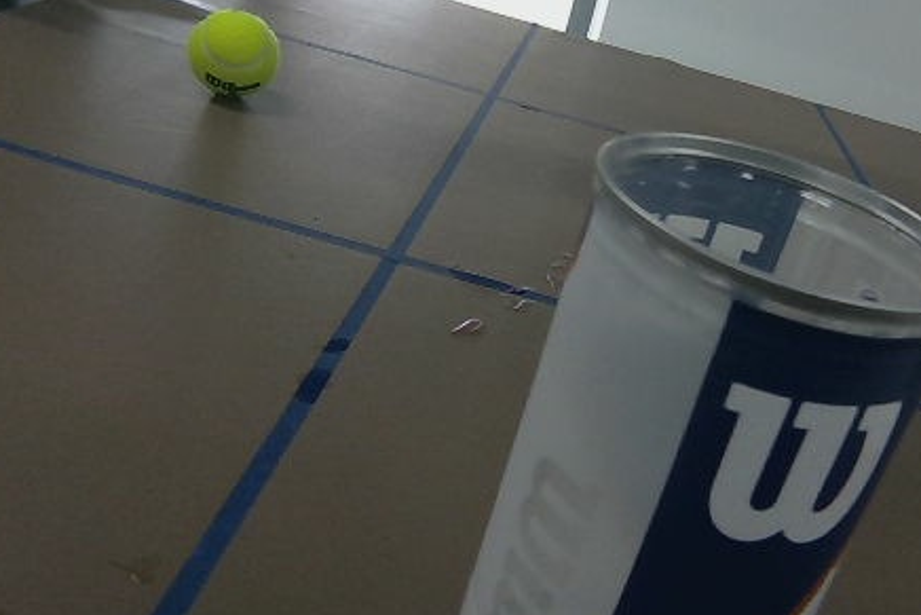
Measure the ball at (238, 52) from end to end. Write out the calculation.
Actual size ≈ 6.7 cm
Endpoints: (189, 52), (279, 52)
Size in the image = 279 - 189 = 90 px
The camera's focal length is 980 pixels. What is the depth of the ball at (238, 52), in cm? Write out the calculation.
Depth = focal length * actual size / size in the image = 980 * 6.7 / 90 = 73.0 cm
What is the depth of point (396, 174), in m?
0.72
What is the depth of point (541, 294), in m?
0.60
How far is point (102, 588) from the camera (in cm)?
32.8
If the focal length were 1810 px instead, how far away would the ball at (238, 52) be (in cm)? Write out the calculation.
Depth = focal length * actual size / size in the image = 1810 * 6.7 / 90 = 134.7 cm
